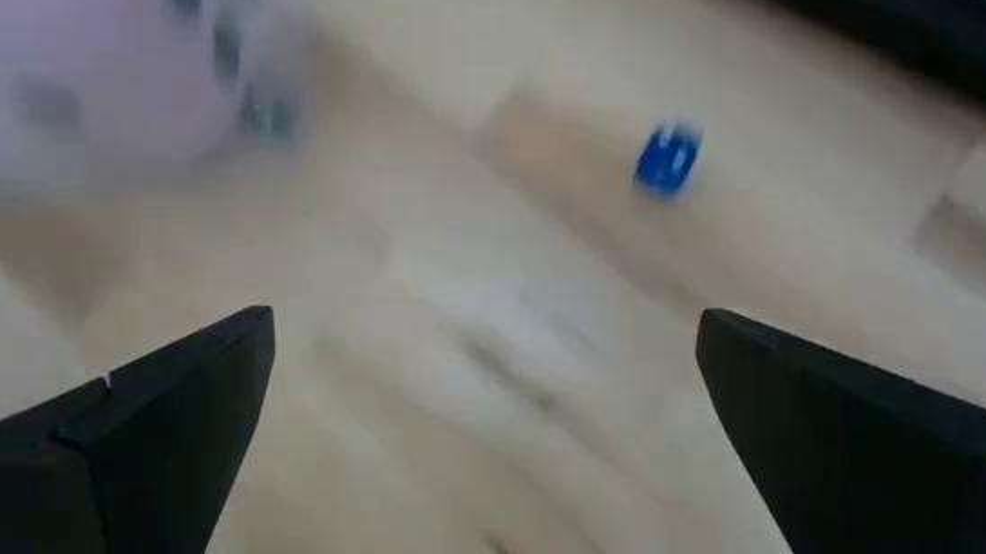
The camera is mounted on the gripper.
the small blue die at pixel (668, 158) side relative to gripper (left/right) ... right
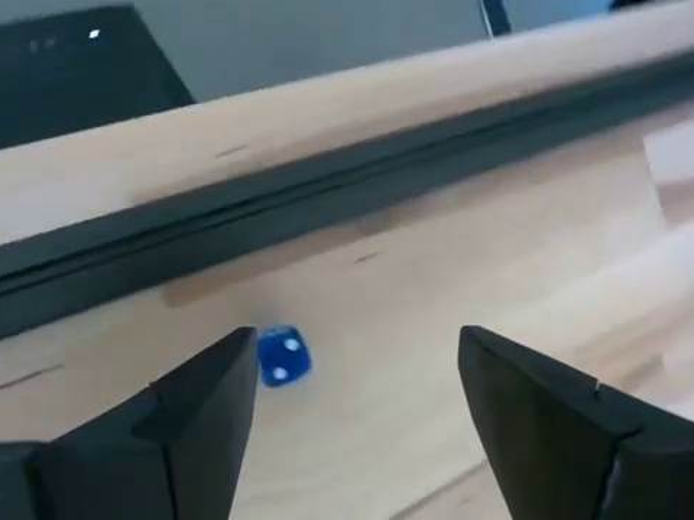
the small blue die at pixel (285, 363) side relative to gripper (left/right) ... left
